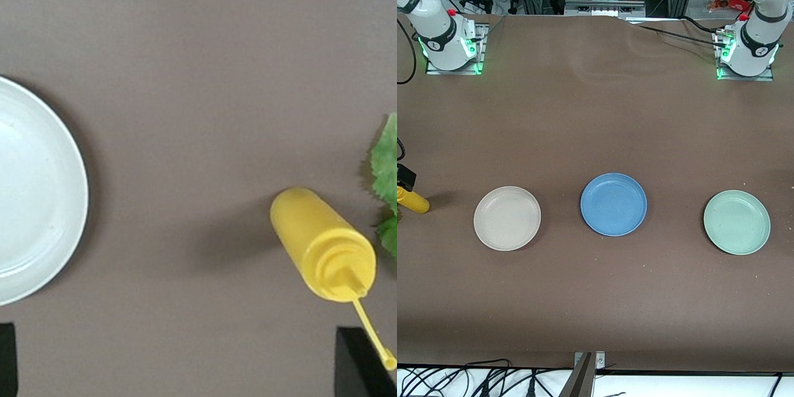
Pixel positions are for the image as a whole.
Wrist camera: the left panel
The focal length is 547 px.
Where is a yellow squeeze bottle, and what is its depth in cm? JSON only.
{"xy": [323, 242], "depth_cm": 34.5}
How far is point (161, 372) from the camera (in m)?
0.494
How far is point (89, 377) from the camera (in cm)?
49.2
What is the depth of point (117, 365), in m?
0.491
